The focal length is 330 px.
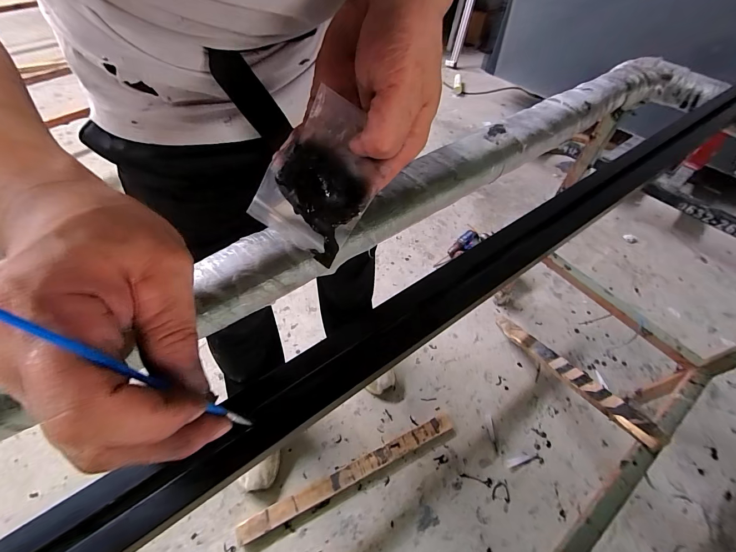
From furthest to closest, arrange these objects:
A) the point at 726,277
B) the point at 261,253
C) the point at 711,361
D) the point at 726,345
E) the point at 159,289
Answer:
the point at 726,277
the point at 726,345
the point at 711,361
the point at 261,253
the point at 159,289

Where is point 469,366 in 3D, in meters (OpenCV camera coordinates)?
(0.324, 0.287, 1.044)

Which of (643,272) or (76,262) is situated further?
(643,272)

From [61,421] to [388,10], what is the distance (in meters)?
0.24

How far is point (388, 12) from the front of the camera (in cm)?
18.5

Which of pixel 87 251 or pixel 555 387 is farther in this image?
pixel 555 387

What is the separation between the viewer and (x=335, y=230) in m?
0.22

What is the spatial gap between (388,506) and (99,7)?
1005mm

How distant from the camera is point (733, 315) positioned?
116.8cm

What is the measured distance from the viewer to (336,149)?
22.5 centimetres

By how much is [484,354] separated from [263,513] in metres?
0.76

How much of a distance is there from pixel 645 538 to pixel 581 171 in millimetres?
886

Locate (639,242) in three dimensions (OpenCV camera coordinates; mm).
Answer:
(1172, -145, 1417)

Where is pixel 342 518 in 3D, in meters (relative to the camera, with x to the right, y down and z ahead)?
(-0.064, 0.597, 0.809)

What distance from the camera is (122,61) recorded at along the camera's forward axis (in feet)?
1.02

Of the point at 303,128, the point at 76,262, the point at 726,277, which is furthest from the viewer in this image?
the point at 726,277

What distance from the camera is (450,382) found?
39.75 inches

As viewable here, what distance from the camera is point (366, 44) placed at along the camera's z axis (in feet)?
0.62

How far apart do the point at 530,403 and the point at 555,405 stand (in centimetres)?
7.3

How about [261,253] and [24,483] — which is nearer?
[261,253]

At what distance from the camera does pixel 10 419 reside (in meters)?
0.23

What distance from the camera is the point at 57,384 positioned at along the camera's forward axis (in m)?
0.10

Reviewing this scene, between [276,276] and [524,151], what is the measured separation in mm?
354
